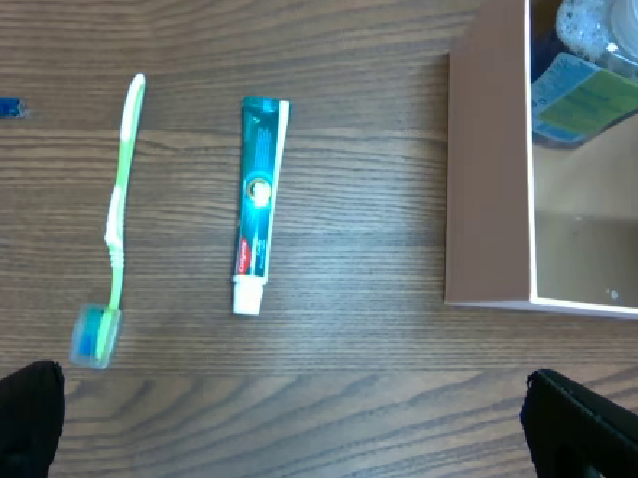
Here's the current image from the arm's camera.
Splitting the image with a vertical line between the green toothbrush located at x=97, y=326 and the teal toothpaste tube located at x=264, y=110, is the teal toothpaste tube located at x=264, y=110 in the right or left part? right
Would the left arm have the shorter reach to the green toothbrush located at x=97, y=326, if arms stood at the photo's left and right edges? yes
Suppose the image is a map with north at the bottom. Is the green toothbrush located at x=97, y=326 north of the teal toothpaste tube located at x=264, y=110? yes
Should a hand pushing the soap bottle located at x=621, y=58 toward the gripper rest on its left side, camera's view? no
In 'from the camera, the teal toothpaste tube located at x=264, y=110 is on the ___ of the soap bottle located at x=621, y=58', which option is correct, left or right? left
